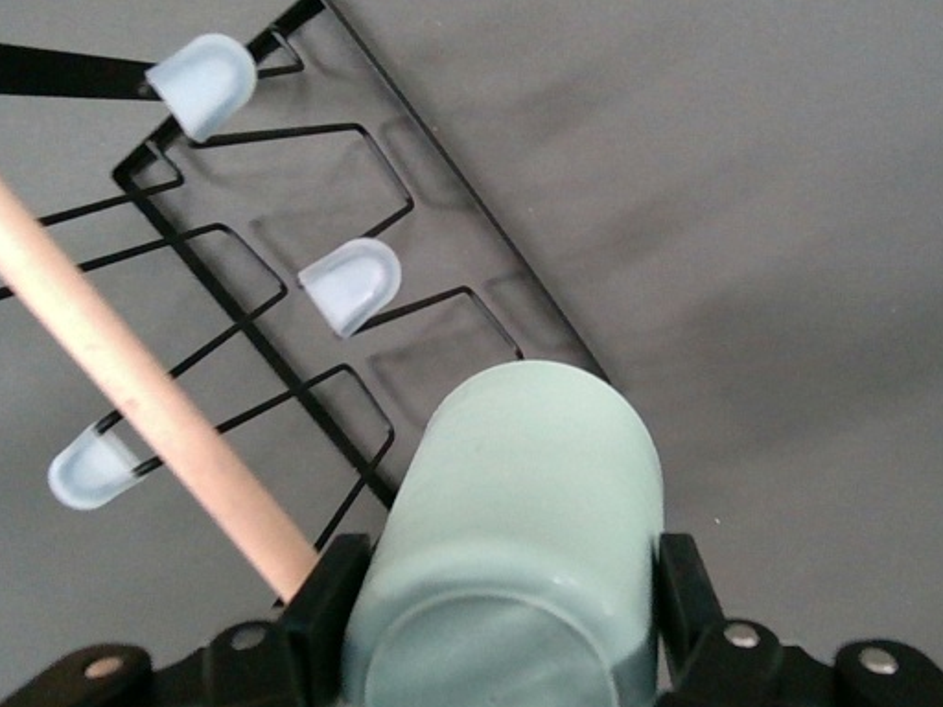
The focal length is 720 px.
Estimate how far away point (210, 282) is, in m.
0.347
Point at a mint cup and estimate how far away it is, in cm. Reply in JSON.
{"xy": [501, 634], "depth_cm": 12.1}
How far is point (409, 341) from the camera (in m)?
0.352
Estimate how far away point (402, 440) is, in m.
0.366
